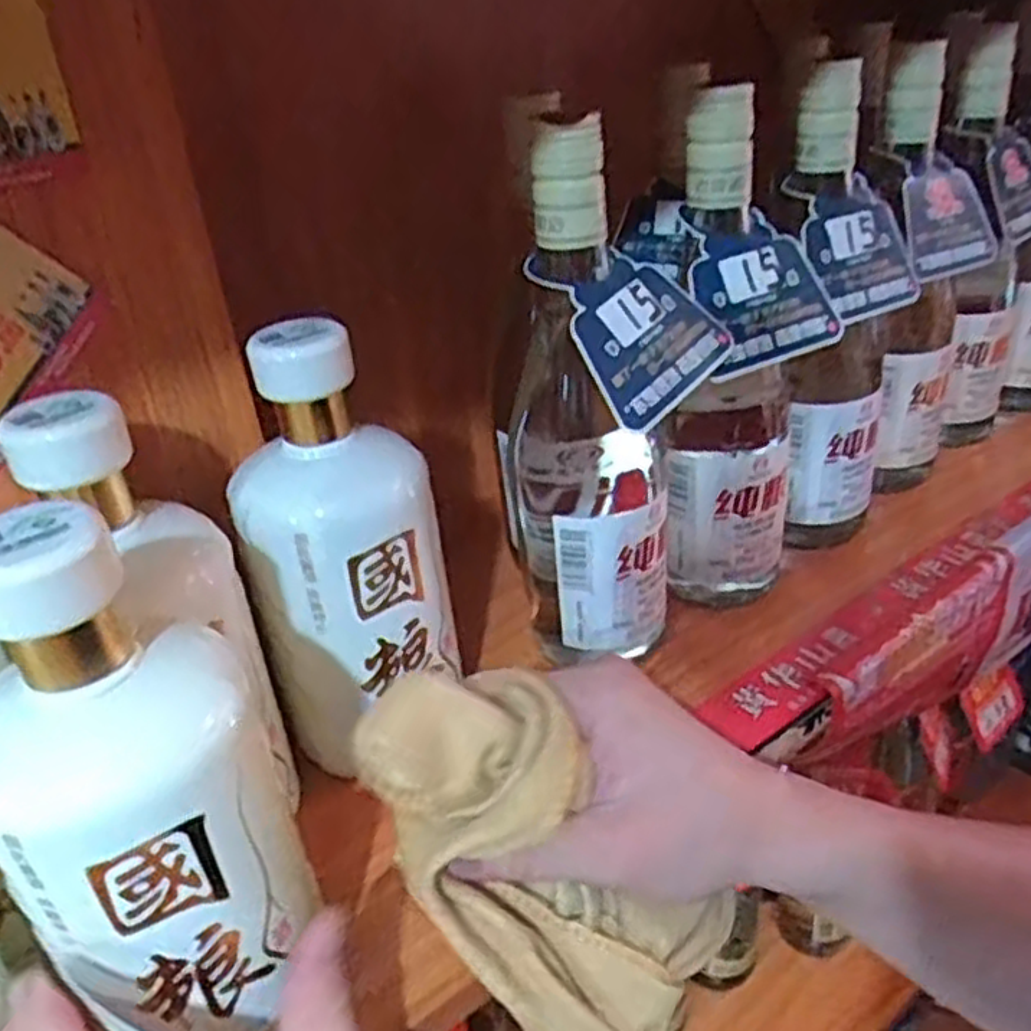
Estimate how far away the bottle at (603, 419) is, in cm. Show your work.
Endpoints: (599, 112), (550, 655)
Physical size ≈ 24.3 cm
Size in pixels = √((599 − 550)² + (655 − 112)²) = 545 px
Focal length ≈ 950 px
Distance = focal length × physical size / size in pixels = 950 × 24.3 / 545 = 42.4 cm
